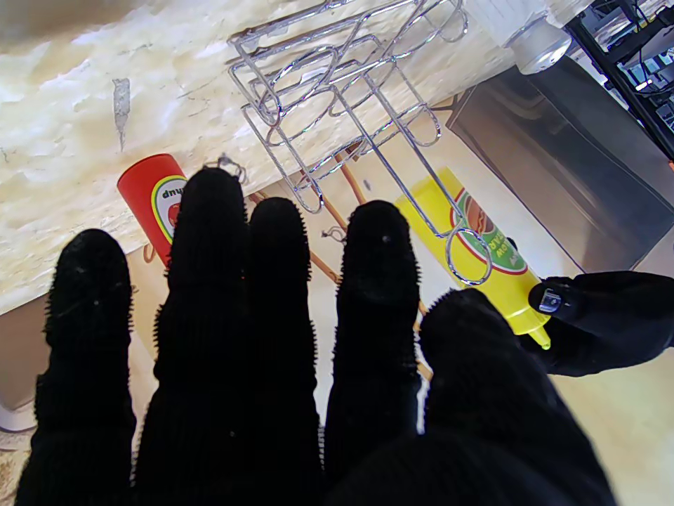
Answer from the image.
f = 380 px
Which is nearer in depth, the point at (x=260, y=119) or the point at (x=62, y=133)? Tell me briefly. The point at (x=62, y=133), I think.
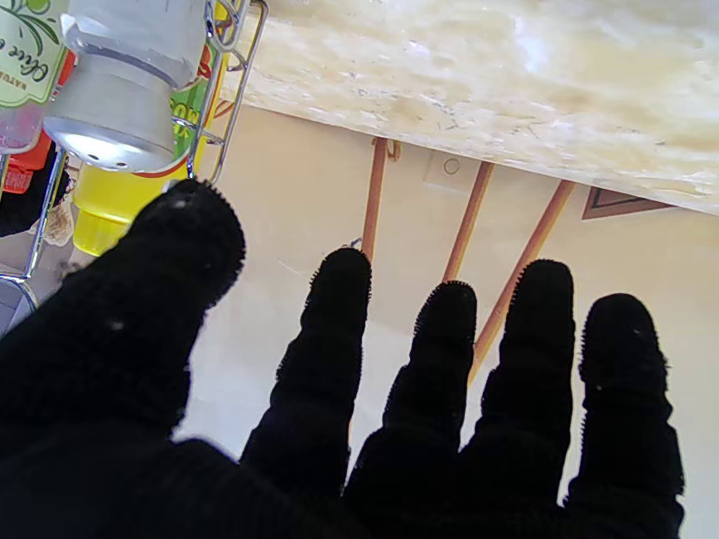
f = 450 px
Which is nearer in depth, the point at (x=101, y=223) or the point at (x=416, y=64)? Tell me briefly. The point at (x=101, y=223), I think.
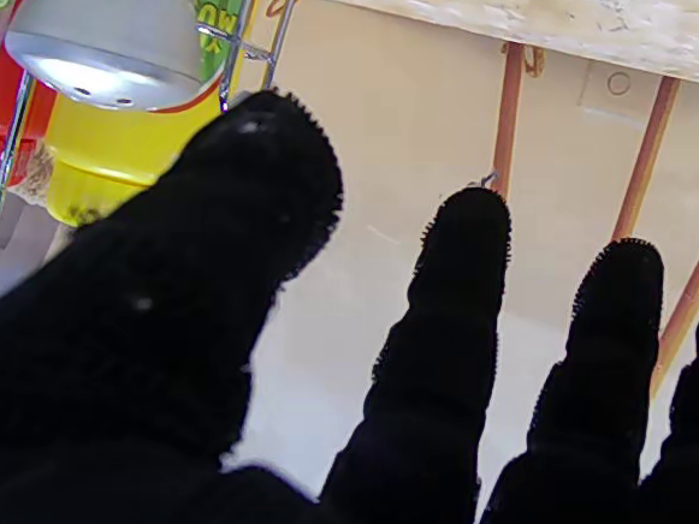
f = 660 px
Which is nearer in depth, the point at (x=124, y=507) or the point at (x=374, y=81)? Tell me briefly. The point at (x=124, y=507), I think.
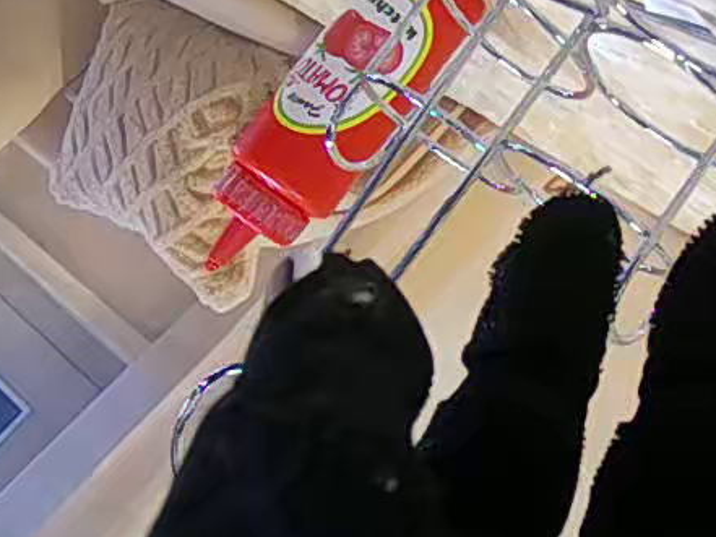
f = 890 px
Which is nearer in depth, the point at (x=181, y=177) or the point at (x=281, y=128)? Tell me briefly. The point at (x=281, y=128), I think.
